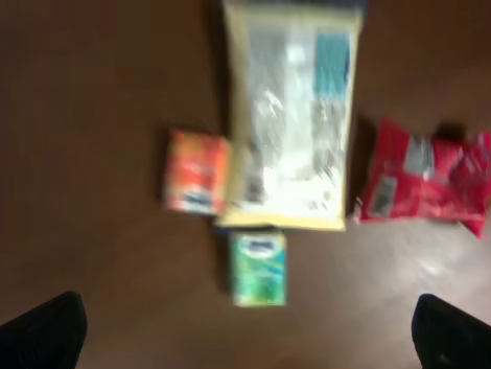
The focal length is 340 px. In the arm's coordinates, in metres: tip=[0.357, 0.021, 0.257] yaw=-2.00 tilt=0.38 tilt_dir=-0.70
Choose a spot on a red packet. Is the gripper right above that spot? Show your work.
Red packet: at (195, 176)
Spot straight below the gripper: (222, 207)
Gap right in the image ~ -0.027 m
Gap up in the image ~ 0.032 m
Image right, in the arm's axes = (cos(yaw), sin(yaw)) = (cos(-2.00), sin(-2.00)) = (-0.416, -0.909)
Image up, in the arm's axes = (-sin(yaw), cos(yaw)) = (0.909, -0.416)
Move = gap right * image right + gap up * image up = -0.027 * (-0.416, -0.909) + 0.032 * (0.909, -0.416) = (0.040, 0.011) m
Goal = tip + move = (0.357, 0.021) + (0.040, 0.011) = (0.397, 0.032) m
Length of the move = sqrt(0.040**2 + 0.011**2) = 0.041 m
Lined up (within 0.02 m)? 0.041 >= 0.02, so no
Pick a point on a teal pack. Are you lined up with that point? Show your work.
Teal pack: at (258, 247)
Spot straight below the gripper: (222, 207)
Gap right in the image ~ 0.037 m
Gap up in the image ~ -0.042 m
Image right, in the arm's axes = (cos(yaw), sin(yaw)) = (cos(-2.00), sin(-2.00)) = (-0.416, -0.909)
Image up, in the arm's axes = (-sin(yaw), cos(yaw)) = (0.909, -0.416)
Move = gap right * image right + gap up * image up = 0.037 * (-0.416, -0.909) + (-0.042) * (0.909, -0.416) = (-0.054, -0.016) m
Goal = tip + move = (0.357, 0.021) + (-0.054, -0.016) = (0.303, 0.005) m
Length of the move = sqrt((-0.054)**2 + (-0.016)**2) = 0.056 m
Lined up (within 0.02 m)? 0.056 >= 0.02, so no
